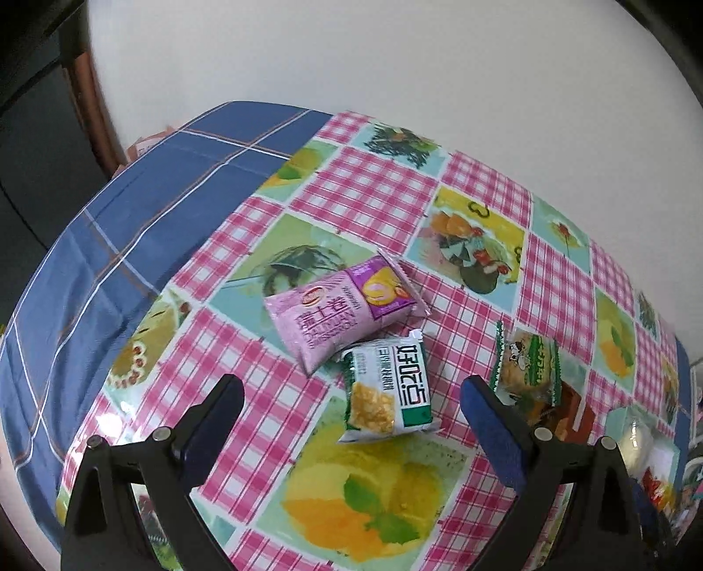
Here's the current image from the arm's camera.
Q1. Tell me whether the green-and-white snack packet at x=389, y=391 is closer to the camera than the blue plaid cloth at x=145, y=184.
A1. Yes.

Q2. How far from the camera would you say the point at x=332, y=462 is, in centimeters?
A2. 15.6 centimeters.

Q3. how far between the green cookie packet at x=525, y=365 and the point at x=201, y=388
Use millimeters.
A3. 249 millimeters.

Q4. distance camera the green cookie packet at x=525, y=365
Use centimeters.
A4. 17.8 centimeters.

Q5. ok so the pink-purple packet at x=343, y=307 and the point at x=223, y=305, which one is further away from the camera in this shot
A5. The point at x=223, y=305.

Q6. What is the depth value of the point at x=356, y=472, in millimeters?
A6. 154 millimeters.

